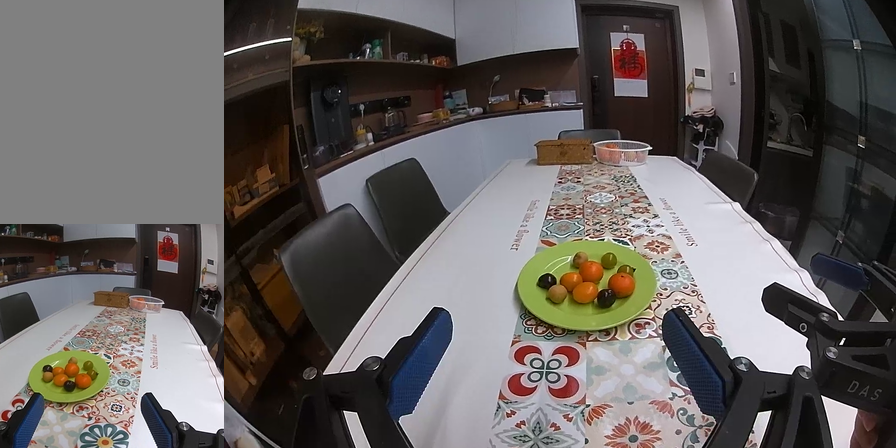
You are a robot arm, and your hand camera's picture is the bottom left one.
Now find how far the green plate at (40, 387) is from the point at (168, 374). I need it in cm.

My estimate is 35.9 cm.

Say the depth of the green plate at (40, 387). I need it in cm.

That's 33.3 cm.

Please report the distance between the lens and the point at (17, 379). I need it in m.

Approximately 0.366 m.

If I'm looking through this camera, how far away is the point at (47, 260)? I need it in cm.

Maybe 205.1 cm.

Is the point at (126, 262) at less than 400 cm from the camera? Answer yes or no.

Yes.

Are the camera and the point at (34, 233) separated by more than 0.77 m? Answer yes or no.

Yes.

